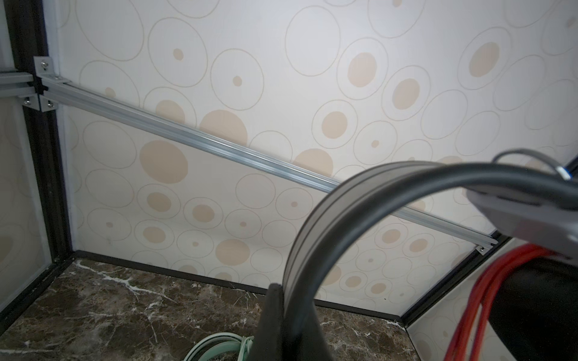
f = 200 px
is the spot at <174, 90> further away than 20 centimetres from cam Yes
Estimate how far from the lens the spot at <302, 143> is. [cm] Approx. 47.0 centimetres
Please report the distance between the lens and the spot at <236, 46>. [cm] Approx. 37.3 centimetres
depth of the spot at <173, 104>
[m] Approx. 0.413 metres
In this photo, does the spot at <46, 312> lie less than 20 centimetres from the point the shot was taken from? No
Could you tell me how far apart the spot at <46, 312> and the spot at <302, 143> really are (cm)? Approx. 65.3 centimetres
